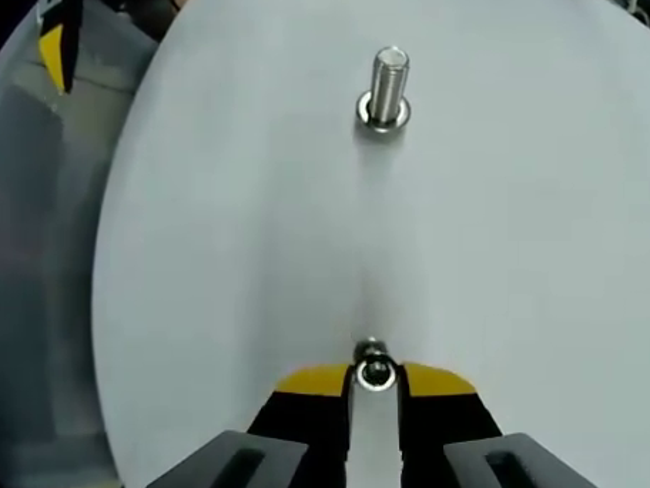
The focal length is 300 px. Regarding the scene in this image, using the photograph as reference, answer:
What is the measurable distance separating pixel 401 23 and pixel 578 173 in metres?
0.205

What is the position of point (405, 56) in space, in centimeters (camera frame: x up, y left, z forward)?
(9.7, -3.9, 13.1)

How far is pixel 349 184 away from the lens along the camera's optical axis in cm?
18.9

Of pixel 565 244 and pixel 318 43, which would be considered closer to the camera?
pixel 565 244

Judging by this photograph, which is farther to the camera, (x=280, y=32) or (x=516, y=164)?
(x=280, y=32)

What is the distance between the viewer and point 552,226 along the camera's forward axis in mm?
173

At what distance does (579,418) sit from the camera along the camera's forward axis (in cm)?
14.2

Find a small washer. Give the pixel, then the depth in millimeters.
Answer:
[374,373], 118 millimeters

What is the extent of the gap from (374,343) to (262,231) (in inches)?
3.76

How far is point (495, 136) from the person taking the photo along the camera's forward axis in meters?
0.189

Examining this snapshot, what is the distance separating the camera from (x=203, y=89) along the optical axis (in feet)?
0.708

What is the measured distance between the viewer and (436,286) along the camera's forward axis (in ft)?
0.569

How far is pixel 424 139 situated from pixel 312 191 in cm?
8.5

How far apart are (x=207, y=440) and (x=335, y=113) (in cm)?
24.6

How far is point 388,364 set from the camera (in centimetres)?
11.9

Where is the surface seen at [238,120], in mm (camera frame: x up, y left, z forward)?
(90, 66, 206)

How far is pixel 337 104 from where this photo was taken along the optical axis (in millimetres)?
201
